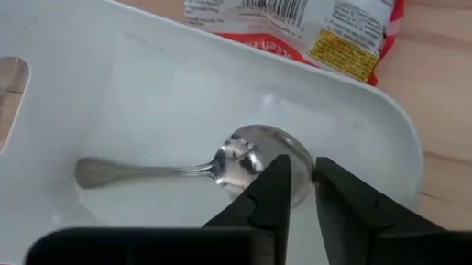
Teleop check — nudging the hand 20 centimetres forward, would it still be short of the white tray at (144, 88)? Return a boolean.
false

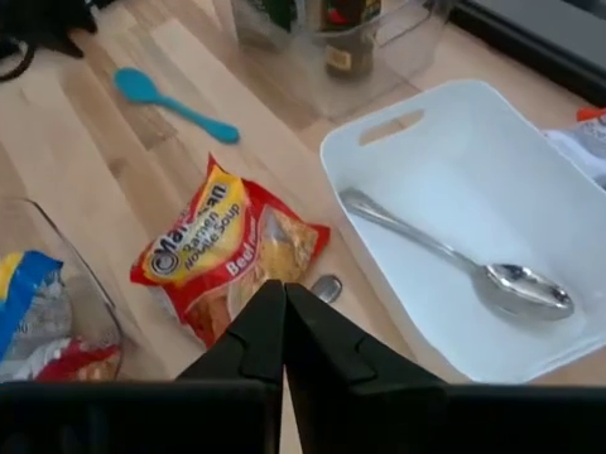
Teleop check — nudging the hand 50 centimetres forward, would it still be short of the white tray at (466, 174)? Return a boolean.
false

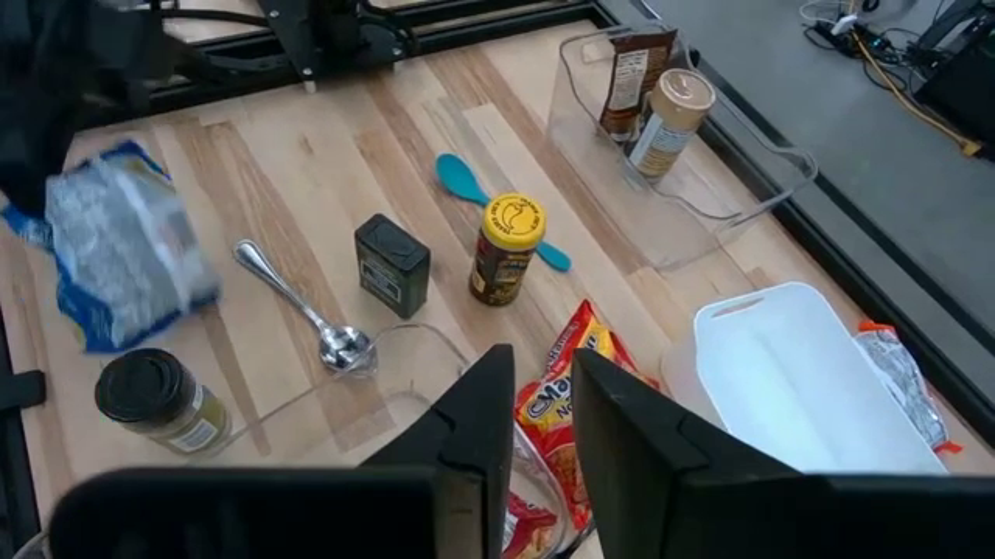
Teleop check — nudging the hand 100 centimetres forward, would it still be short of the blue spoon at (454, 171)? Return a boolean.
false

